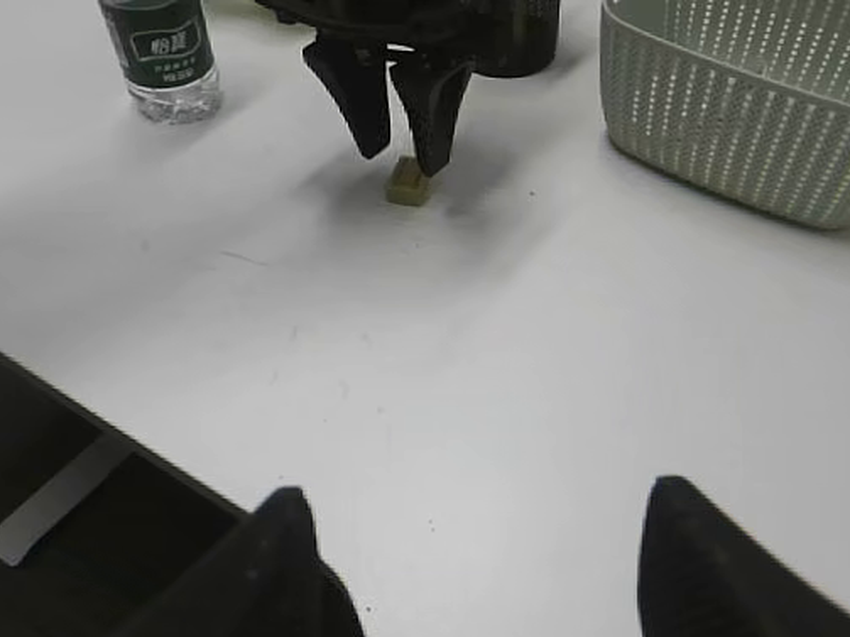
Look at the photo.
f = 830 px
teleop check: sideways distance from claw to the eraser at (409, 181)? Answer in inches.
left 1.5 in

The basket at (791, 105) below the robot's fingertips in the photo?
no

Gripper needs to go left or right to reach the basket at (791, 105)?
right

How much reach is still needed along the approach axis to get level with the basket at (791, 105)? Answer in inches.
14.0 in

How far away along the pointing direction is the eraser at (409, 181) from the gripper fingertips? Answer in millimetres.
407 mm

